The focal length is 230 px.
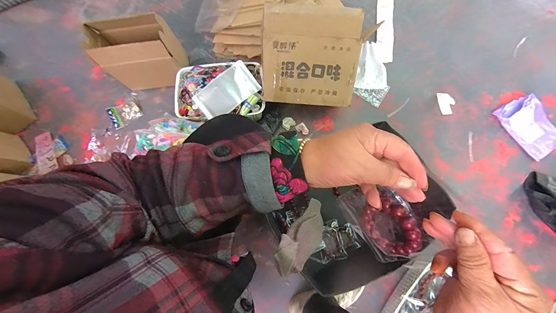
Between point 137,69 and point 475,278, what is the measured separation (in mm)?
949

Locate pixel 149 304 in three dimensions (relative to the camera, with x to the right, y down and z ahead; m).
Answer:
(-0.106, 0.122, 0.193)

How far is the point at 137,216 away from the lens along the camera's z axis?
0.235m

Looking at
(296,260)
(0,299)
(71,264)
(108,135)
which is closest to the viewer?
(0,299)

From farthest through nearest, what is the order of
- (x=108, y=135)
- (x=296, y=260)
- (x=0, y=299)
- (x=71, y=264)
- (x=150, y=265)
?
1. (x=108, y=135)
2. (x=296, y=260)
3. (x=150, y=265)
4. (x=71, y=264)
5. (x=0, y=299)

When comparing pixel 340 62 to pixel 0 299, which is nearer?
pixel 0 299

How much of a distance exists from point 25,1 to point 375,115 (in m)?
1.439

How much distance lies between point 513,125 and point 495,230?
0.391 meters

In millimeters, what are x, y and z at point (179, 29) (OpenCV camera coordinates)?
(-401, -516, 951)

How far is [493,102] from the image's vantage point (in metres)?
0.837

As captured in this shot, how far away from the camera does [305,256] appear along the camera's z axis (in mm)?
622

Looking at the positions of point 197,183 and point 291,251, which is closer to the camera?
point 197,183

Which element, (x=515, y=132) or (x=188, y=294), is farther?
(x=515, y=132)

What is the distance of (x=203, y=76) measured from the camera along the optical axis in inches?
30.30

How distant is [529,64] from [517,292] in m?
1.112

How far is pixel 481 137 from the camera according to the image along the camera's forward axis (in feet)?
2.693

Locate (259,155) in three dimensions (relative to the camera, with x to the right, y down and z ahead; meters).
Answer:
(-0.018, -0.001, 0.237)

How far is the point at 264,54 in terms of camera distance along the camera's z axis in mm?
685

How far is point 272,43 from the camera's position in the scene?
667mm

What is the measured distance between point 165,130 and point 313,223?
49.3 centimetres

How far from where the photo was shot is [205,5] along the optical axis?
918 mm

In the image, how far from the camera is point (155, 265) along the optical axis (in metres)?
0.227

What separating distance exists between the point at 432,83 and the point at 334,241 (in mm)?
683
